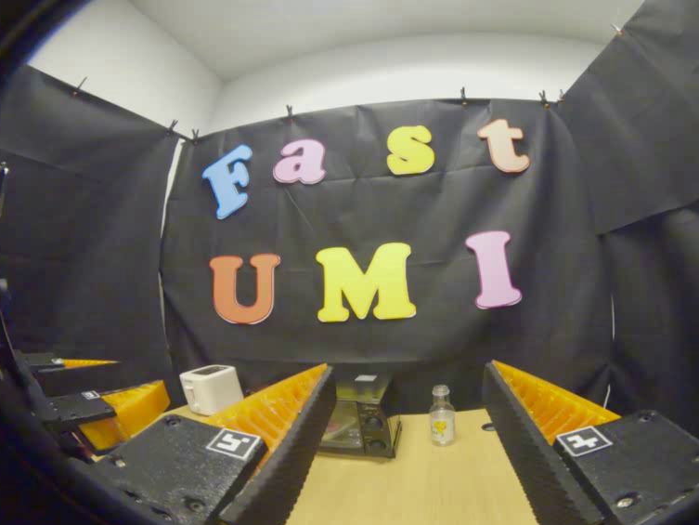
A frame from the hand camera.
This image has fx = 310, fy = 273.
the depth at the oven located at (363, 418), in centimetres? Somewhere near 56.2 cm.
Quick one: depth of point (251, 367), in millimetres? About 1069 mm from the camera.
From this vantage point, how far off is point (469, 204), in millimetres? 1034 mm from the camera.
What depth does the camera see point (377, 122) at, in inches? Depth: 47.6 in.
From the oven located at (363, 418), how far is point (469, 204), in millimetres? Looks like 902 mm.
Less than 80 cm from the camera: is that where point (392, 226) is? No.
